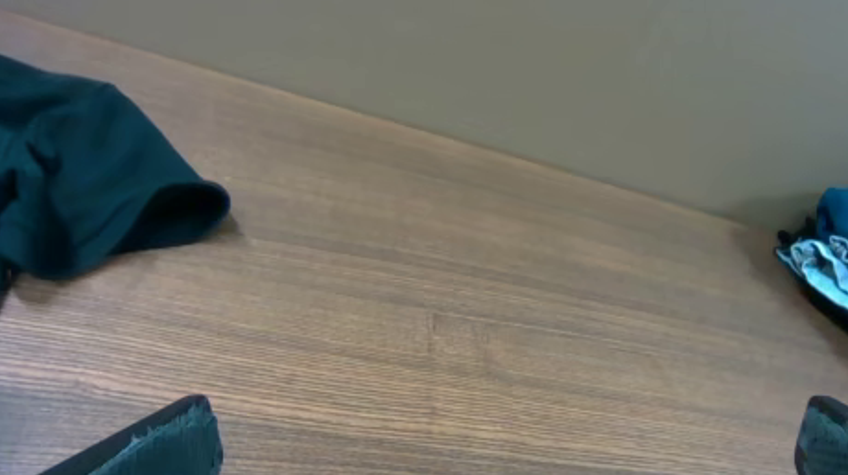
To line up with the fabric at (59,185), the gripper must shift left.
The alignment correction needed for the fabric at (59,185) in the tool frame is 10.4 inches left and 2.5 inches down.
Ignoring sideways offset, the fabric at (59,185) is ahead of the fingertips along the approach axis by 9.7 inches.
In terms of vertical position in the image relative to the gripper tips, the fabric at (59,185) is further up.
